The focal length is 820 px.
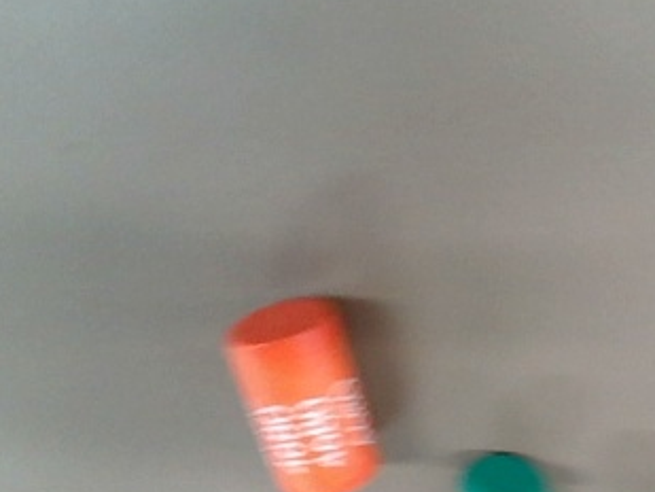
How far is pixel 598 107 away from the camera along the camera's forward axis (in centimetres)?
29.8

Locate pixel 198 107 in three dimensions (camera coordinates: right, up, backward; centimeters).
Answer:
(-5.1, 5.5, -35.3)

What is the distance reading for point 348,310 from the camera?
36.6 cm

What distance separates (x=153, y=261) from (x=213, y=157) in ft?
0.205

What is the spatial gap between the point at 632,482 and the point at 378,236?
6.30 inches

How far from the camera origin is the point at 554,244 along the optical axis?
1.056 ft

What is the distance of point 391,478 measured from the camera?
39.5 centimetres

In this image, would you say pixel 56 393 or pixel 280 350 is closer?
pixel 280 350

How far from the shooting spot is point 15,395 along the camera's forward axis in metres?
0.454

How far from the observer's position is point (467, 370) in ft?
1.172

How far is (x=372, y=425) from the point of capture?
386mm

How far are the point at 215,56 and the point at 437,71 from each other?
9.0 centimetres

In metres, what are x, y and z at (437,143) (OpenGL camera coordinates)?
(0.043, 0.039, -0.324)

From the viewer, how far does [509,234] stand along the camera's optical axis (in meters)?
0.327

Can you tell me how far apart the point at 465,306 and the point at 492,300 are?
0.49 inches

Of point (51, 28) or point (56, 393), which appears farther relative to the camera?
point (56, 393)

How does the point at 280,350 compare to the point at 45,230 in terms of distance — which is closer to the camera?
the point at 280,350
